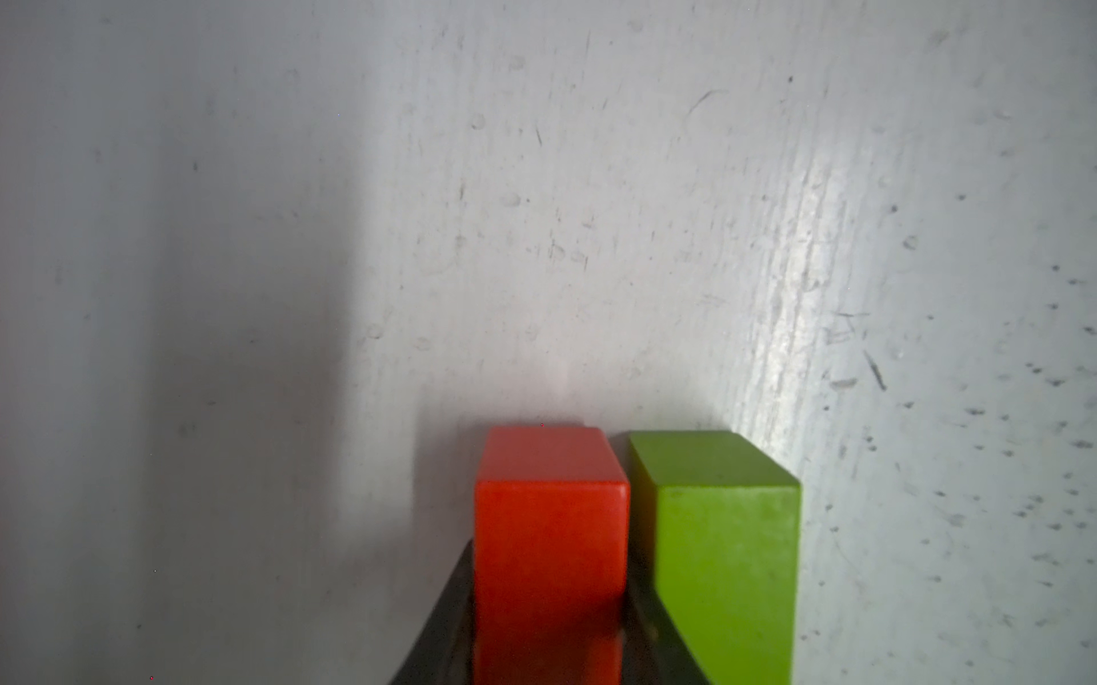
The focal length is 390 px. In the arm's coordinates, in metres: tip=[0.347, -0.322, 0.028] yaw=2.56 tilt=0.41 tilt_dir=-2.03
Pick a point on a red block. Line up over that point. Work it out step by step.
Red block: pixel (550, 543)
Going straight down, the gripper lands at: (546, 552)
Error right in the image ≈ 0.001 m
Error up in the image ≈ 0.015 m
Image right, in the arm's axes = (cos(yaw), sin(yaw)) = (cos(2.56), sin(2.56)) = (-0.836, 0.549)
Image up, in the arm's axes = (-sin(yaw), cos(yaw)) = (-0.549, -0.836)
Move = error right × image right + error up × image up = 0.001 × (-0.836, 0.549) + 0.015 × (-0.549, -0.836) = (-0.009, -0.012) m
Goal = tip + move = (0.347, -0.322) + (-0.009, -0.012) = (0.338, -0.334) m
Length of the move = √((-0.009)² + (-0.012)²) = 0.015 m
Already lined up (within 0.02 m)? 0.015 < 0.02, so yes
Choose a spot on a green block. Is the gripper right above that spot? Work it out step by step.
Green block: pixel (714, 495)
Going straight down, the gripper lands at: (546, 552)
Error right in the image ≈ 0.034 m
Error up in the image ≈ 0.021 m
Image right, in the arm's axes = (cos(yaw), sin(yaw)) = (cos(2.56), sin(2.56)) = (-0.836, 0.549)
Image up, in the arm's axes = (-sin(yaw), cos(yaw)) = (-0.549, -0.836)
Move = error right × image right + error up × image up = 0.034 × (-0.836, 0.549) + 0.021 × (-0.549, -0.836) = (-0.040, 0.001) m
Goal = tip + move = (0.347, -0.322) + (-0.040, 0.001) = (0.307, -0.321) m
Length of the move = √((-0.040)² + 0.001²) = 0.040 m
Lined up (within 0.02 m)? 0.040 ≥ 0.02, so no
